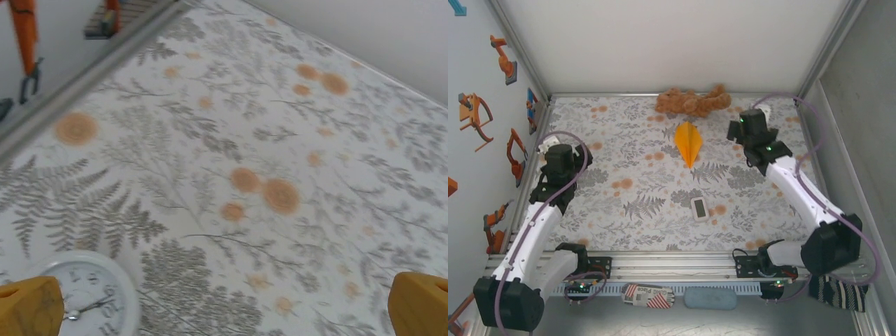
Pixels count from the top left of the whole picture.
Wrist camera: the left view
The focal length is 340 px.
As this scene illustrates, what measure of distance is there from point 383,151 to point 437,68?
19.0cm

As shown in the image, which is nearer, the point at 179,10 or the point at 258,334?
the point at 258,334

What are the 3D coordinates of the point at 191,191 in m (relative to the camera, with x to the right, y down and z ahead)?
(-0.032, 0.023, 0.331)

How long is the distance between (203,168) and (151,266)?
11.0 cm

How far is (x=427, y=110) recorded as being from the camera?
1.574 feet

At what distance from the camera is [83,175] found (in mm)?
315

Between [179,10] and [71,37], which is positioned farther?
[179,10]

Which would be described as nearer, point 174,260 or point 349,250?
point 174,260

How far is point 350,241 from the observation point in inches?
13.45

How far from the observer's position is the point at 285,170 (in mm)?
369

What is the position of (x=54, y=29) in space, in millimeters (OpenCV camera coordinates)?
(-187, -153, 370)

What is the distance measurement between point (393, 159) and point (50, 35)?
0.421 metres

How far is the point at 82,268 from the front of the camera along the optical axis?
0.789 feet

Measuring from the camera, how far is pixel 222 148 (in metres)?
0.366

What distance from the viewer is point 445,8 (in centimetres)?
44.3

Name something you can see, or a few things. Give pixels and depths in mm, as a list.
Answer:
- white clock [83,312]: 232 mm

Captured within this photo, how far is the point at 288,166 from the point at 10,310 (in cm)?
32.4

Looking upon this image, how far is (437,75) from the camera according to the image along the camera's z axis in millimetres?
504
